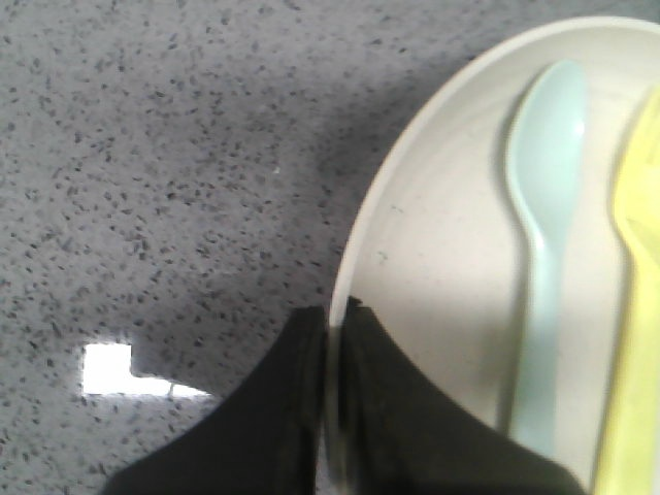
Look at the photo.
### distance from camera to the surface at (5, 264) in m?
0.164 meters

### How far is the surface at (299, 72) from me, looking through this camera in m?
0.179 meters

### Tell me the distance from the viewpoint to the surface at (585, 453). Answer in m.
0.177 meters

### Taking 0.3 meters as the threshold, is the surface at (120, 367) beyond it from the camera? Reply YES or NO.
NO

